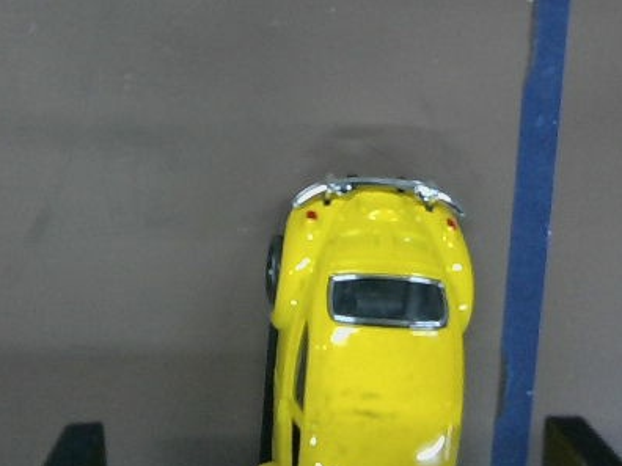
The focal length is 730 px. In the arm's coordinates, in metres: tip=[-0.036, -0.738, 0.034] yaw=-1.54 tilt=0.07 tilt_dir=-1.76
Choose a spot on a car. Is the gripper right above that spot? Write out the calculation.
Car: pixel (368, 264)
Where the gripper would land: (319, 436)
Error right in the picture ≈ 0.011 m
Error up in the picture ≈ 0.039 m
Picture right, in the arm's axes = (cos(yaw), sin(yaw)) = (cos(-1.54), sin(-1.54)) = (0.031, -1.000)
Picture up, in the arm's axes = (-sin(yaw), cos(yaw)) = (1.000, 0.031)
Move = error right * picture right + error up * picture up = 0.011 * (0.031, -1.000) + 0.039 * (1.000, 0.031) = (0.039, -0.010) m
New position = tip + move = (-0.036, -0.738) + (0.039, -0.010) = (0.003, -0.748) m
Distance to move = sqrt(0.039^2 + (-0.010)^2) = 0.040 m
Lined up (within 0.02 m)? 0.040 >= 0.02, so no
